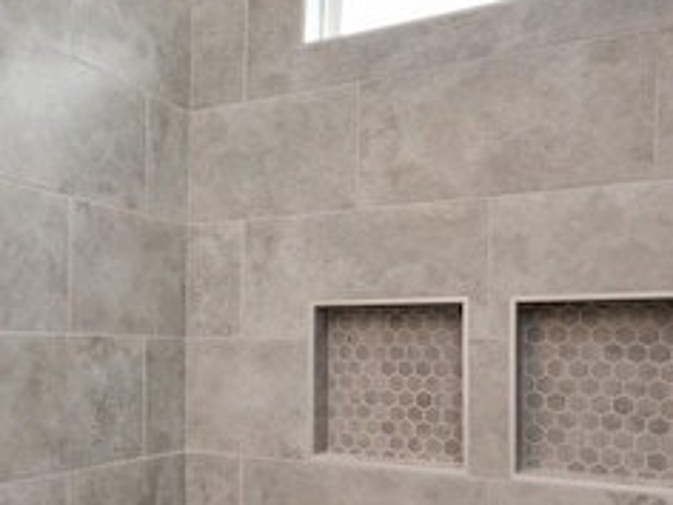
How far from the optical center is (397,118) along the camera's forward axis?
2069mm

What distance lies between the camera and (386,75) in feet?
6.85

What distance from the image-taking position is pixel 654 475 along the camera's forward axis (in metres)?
1.89

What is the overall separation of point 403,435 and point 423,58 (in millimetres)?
862

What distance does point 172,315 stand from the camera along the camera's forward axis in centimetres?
214

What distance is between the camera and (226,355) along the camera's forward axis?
2.16 m

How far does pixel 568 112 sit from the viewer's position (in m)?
1.95

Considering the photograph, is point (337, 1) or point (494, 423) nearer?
point (494, 423)

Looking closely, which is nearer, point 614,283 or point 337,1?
point 614,283

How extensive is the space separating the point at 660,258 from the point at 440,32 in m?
0.67

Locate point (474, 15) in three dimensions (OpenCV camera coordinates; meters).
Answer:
(0.27, -0.50, 2.04)

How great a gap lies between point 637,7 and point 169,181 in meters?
1.05

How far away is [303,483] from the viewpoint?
2.05 metres

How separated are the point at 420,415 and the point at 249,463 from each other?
1.42 ft

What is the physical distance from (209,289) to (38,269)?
0.61 metres

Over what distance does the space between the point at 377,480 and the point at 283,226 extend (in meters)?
0.65

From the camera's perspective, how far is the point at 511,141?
1.98 meters

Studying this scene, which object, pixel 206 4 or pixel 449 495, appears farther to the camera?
pixel 206 4

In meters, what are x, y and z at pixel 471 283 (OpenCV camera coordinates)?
(0.27, 0.08, 1.97)

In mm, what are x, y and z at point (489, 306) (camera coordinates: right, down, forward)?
(307, 124, 1954)

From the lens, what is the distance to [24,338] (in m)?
1.60
